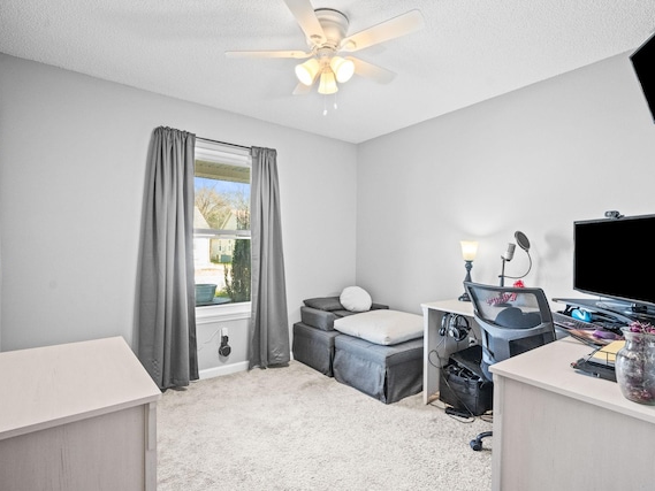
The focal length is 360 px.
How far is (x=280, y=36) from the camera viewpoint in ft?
7.20

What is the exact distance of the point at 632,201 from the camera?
233 centimetres

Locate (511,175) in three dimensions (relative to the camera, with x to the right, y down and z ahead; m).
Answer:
(1.51, -0.58, 2.97)

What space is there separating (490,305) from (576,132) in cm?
149

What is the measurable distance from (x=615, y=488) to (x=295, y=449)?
5.24 feet

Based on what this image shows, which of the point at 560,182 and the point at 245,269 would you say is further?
the point at 245,269

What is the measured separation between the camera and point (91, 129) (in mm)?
2762

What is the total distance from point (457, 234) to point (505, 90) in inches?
49.5

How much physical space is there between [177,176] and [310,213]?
1.47 m

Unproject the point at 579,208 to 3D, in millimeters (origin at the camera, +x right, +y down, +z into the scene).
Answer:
(1798, -262, 2574)

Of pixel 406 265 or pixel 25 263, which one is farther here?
pixel 406 265

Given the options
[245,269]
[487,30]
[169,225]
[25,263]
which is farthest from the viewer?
[245,269]

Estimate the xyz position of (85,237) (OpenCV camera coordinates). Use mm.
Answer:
(-1852, -61, 2740)

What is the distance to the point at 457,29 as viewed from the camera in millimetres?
2094

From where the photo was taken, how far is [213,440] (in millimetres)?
2275

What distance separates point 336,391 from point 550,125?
269cm

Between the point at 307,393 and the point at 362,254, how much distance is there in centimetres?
187

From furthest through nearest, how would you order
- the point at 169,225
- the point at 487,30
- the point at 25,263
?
the point at 169,225 → the point at 25,263 → the point at 487,30

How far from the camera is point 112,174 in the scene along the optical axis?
9.36 ft

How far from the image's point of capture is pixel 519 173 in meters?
2.91

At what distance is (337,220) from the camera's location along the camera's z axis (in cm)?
428

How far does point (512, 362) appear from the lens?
59.0 inches
